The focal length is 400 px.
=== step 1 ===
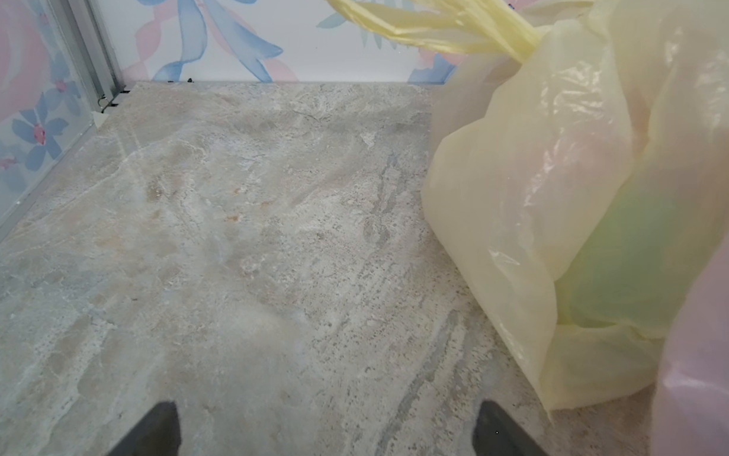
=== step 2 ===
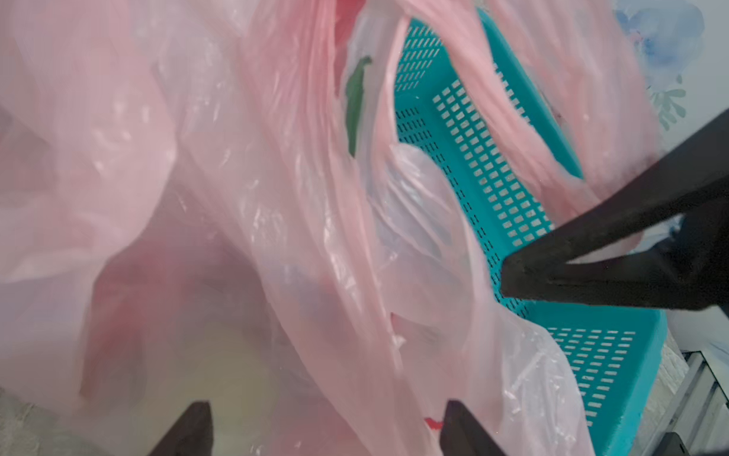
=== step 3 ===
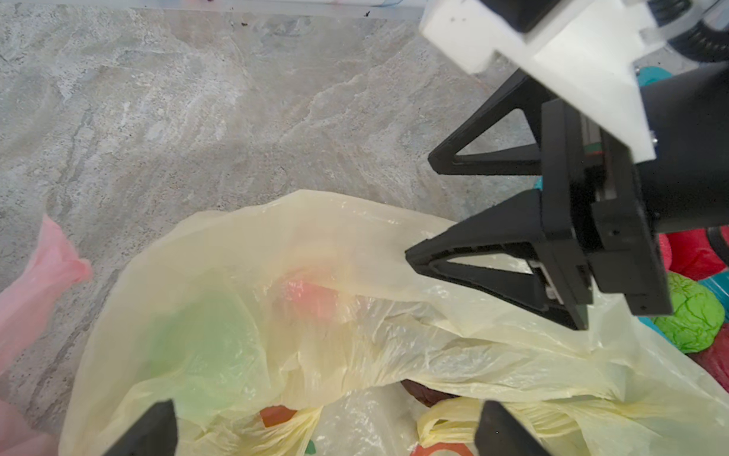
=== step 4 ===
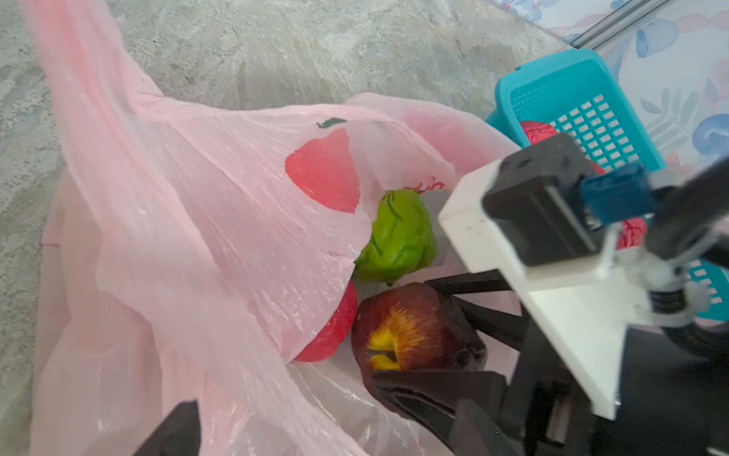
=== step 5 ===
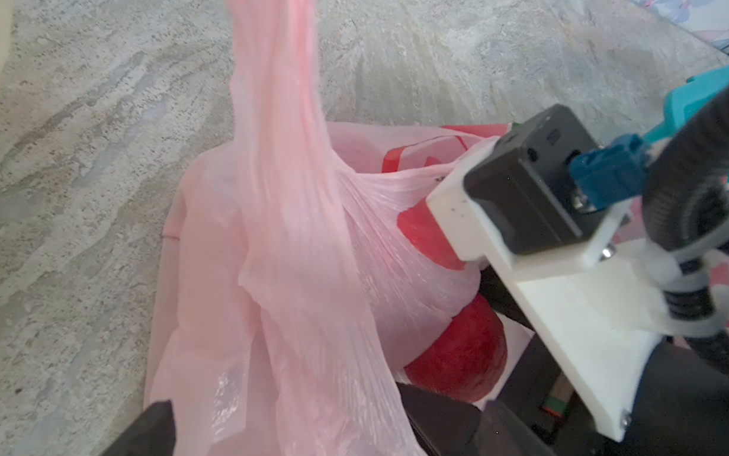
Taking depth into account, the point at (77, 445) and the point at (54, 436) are 10 mm apart.
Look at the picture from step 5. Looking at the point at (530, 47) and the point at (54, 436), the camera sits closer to the point at (54, 436).
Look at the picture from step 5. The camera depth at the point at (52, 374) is 163 mm.
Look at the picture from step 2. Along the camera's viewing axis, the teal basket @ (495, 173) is 459 mm out.
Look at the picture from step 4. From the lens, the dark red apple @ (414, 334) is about 226 mm away.
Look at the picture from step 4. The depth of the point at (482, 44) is 538 mm.
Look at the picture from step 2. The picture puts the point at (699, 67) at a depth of 606 mm.
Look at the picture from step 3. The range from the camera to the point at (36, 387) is 243 mm.
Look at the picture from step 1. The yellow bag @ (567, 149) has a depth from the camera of 150 mm.
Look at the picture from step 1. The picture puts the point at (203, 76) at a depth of 436 mm.
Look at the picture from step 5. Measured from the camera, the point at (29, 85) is 177 mm away.
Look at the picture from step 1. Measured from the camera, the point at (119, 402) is 183 mm away.
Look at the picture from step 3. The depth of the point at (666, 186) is 151 mm.
